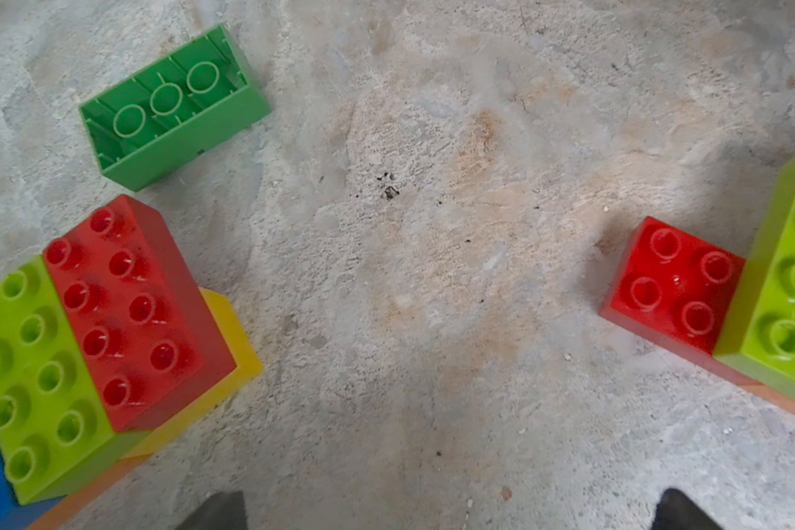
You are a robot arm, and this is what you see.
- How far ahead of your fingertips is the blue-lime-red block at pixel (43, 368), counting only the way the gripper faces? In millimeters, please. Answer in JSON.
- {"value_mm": 48}
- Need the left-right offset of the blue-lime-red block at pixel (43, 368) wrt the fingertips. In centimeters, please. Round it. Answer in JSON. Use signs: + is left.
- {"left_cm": 12}
